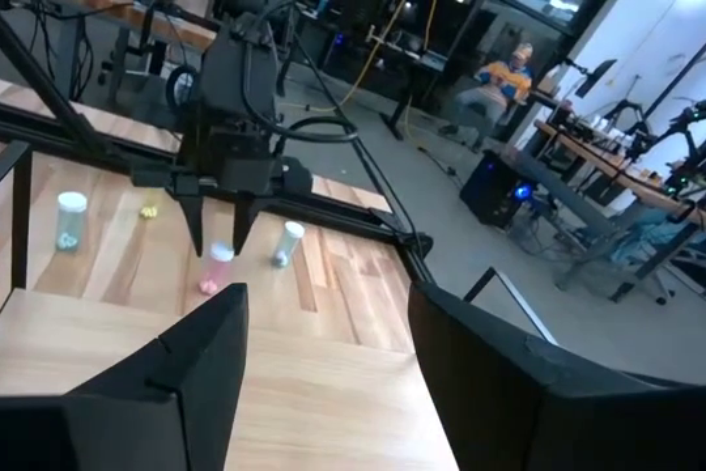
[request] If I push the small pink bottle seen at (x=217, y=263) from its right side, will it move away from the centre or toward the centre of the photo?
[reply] away from the centre
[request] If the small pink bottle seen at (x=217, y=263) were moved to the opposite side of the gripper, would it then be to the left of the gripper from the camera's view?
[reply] no
